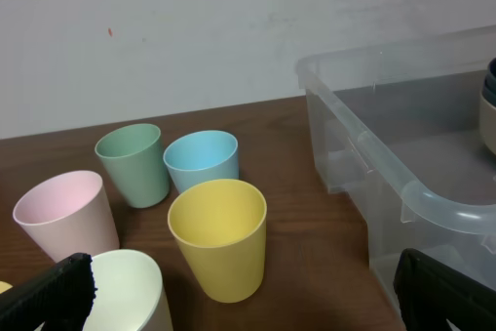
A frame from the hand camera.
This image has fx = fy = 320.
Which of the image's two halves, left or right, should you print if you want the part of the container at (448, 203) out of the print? Left.
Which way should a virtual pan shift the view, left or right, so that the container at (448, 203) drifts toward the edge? Left.
